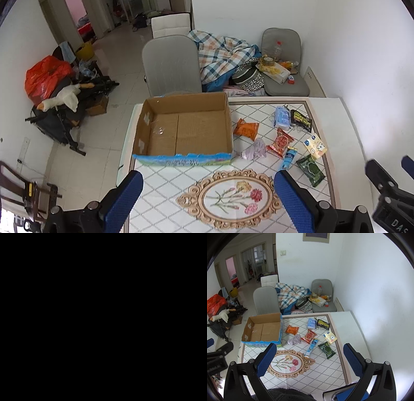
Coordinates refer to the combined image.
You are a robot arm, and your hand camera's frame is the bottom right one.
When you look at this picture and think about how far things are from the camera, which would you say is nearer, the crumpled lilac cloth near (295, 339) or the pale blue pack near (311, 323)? The crumpled lilac cloth sits closer.
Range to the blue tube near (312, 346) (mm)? Around 542 mm.
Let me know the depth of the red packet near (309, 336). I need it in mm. It's roughly 587 mm from the lens.
